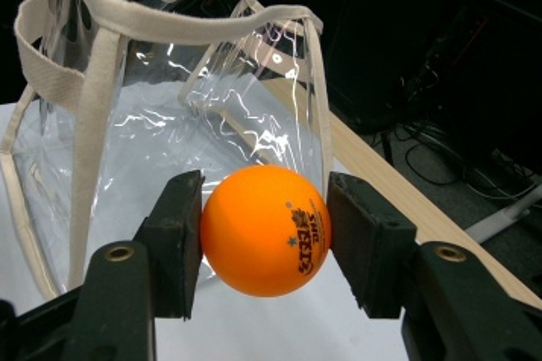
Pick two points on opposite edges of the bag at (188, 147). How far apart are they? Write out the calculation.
Real size ≈ 30.6 cm
Edges: (0, 147), (330, 147)
Apparent size = 330 - 0 = 330 px
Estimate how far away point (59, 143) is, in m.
0.335
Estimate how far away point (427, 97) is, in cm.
176.4
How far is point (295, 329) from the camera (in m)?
0.261
